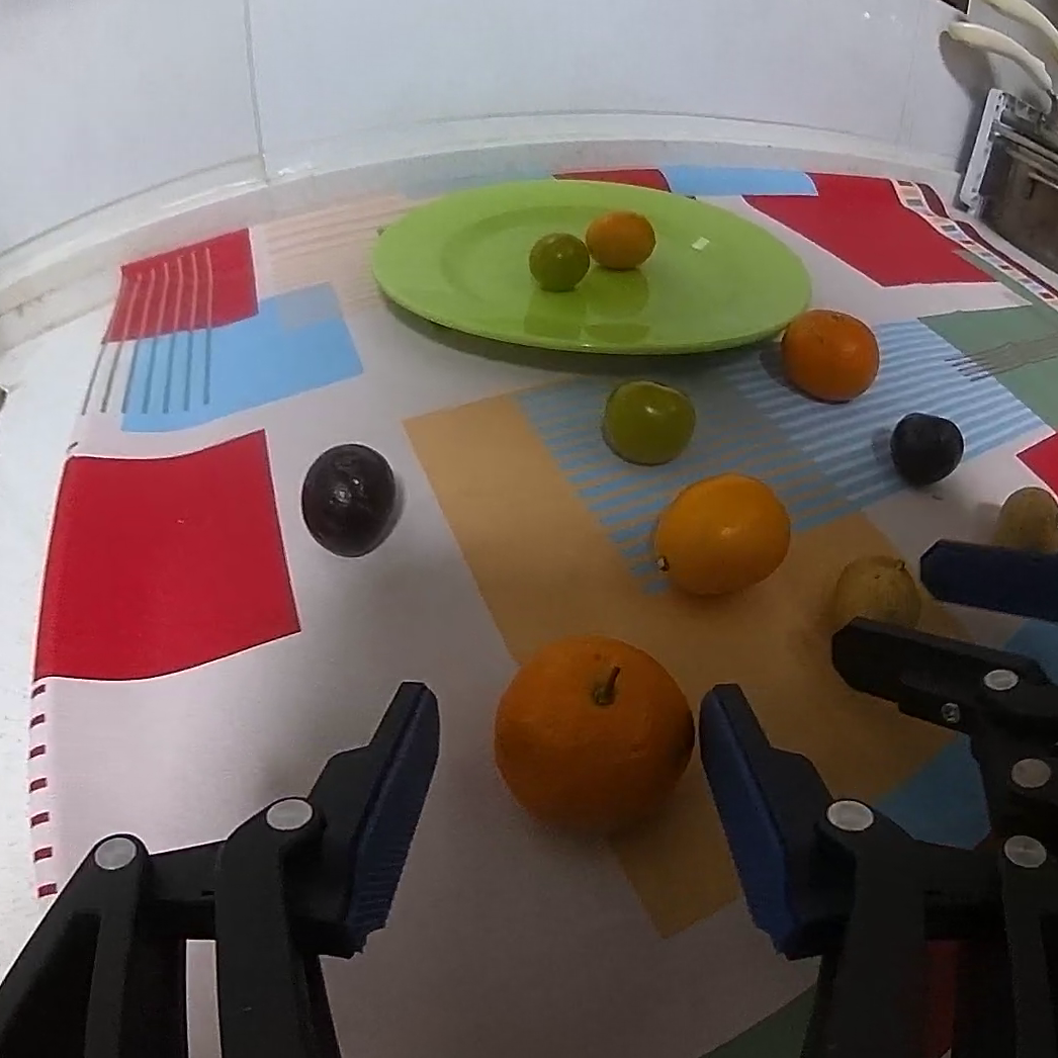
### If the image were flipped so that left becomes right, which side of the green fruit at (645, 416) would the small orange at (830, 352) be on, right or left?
Left.

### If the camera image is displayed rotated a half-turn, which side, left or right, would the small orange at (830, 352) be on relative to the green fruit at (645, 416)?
Left.

